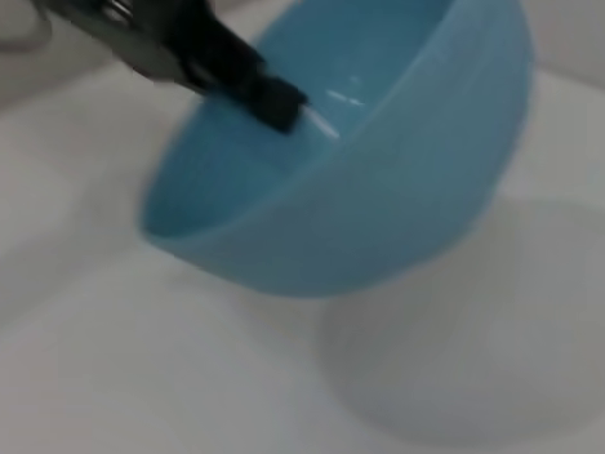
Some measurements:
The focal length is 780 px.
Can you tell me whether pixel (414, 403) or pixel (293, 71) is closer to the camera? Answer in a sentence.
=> The nearer to the camera, of pixel (414, 403) and pixel (293, 71), is pixel (414, 403).
